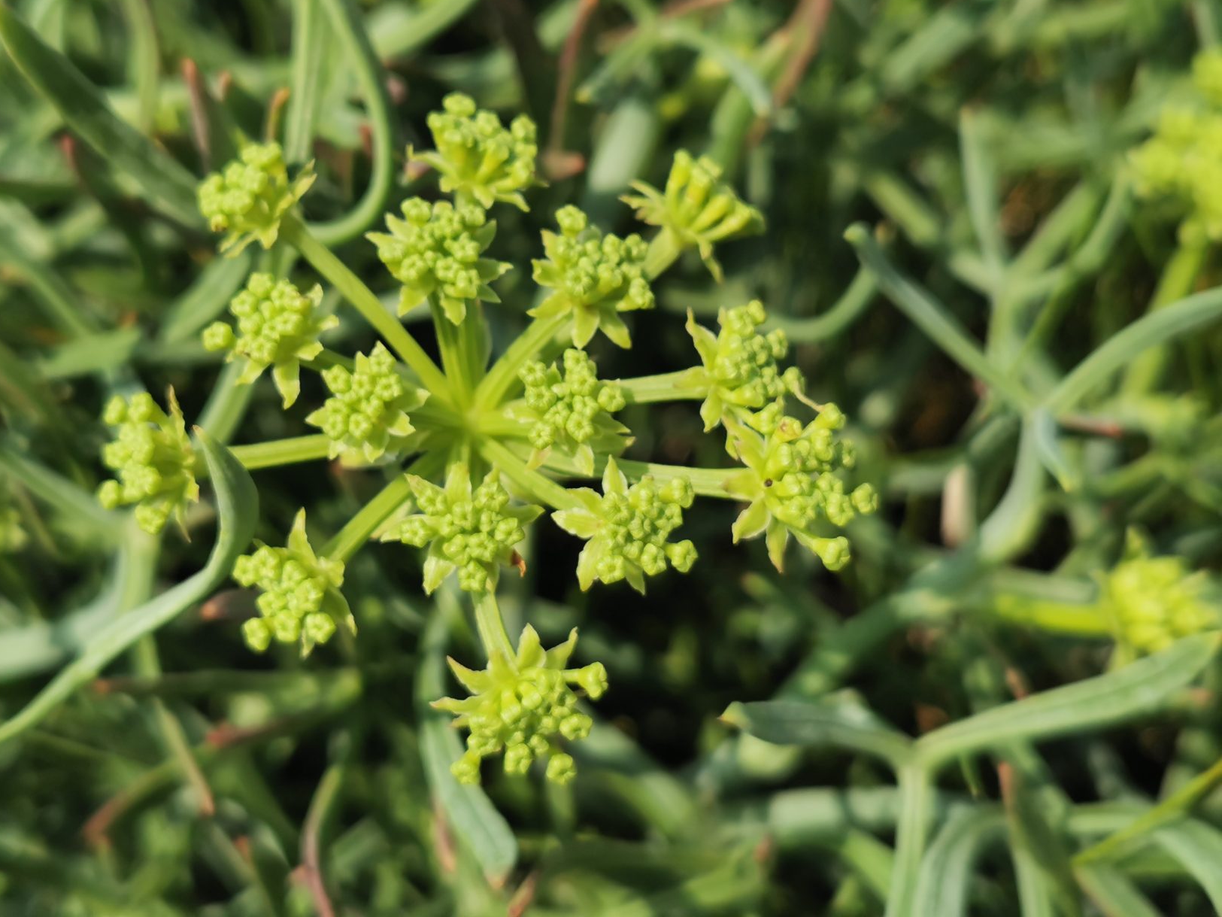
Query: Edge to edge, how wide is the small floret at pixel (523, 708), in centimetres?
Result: 1.1 cm
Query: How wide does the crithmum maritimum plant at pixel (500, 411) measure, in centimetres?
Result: 4.8 cm
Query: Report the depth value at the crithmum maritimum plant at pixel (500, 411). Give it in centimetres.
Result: 11.3 cm
